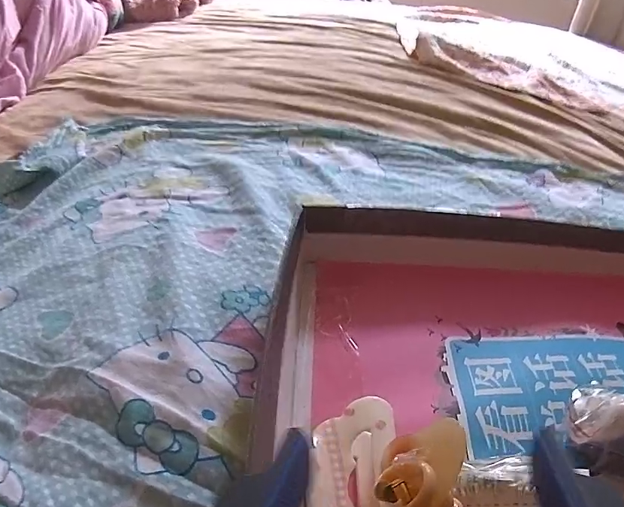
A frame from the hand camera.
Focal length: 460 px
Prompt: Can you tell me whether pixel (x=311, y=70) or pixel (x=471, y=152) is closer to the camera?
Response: Pixel (x=471, y=152)

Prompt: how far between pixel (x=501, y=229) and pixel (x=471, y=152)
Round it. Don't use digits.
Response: Nineteen centimetres

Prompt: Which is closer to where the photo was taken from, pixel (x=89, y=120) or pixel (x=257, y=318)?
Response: Pixel (x=257, y=318)

